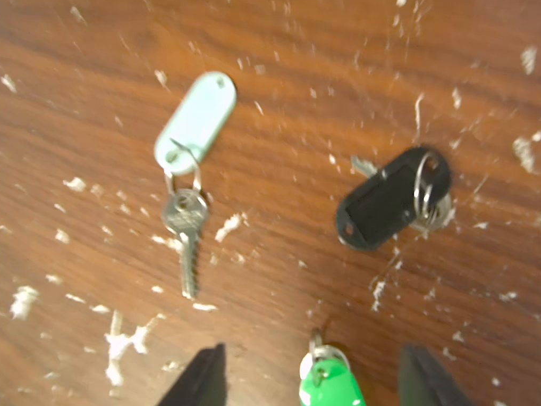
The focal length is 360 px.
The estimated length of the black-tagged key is 2 inches.
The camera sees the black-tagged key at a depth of 6 inches.
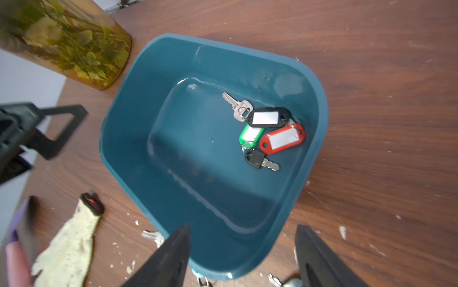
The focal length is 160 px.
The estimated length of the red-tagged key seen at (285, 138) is 2 inches.
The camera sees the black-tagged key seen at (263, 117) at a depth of 7 inches.
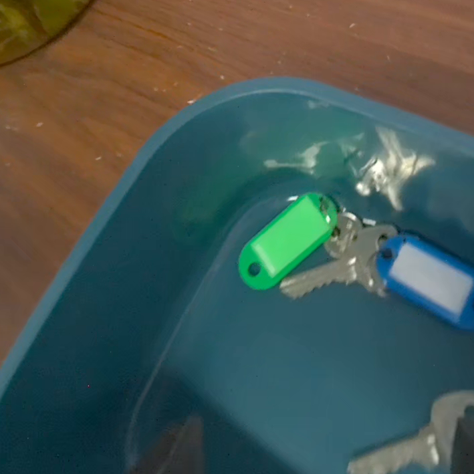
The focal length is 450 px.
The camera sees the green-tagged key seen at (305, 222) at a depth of 8 inches.
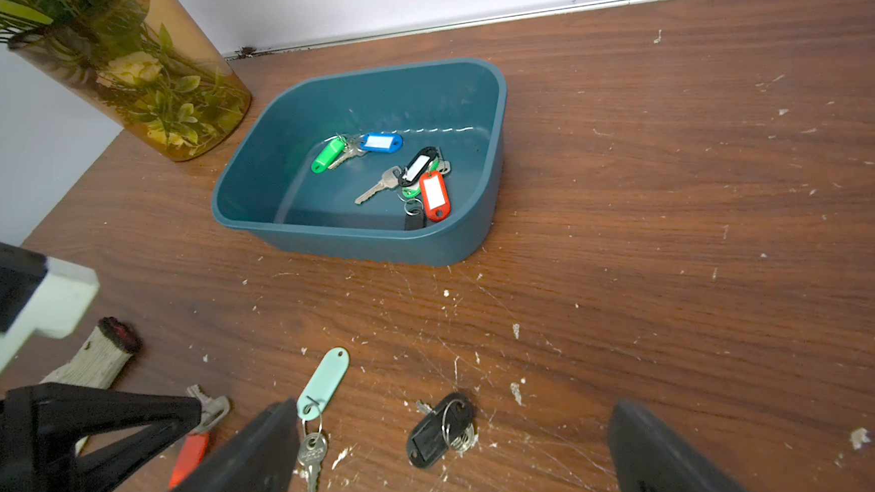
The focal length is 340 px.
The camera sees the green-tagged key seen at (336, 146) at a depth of 15 inches.
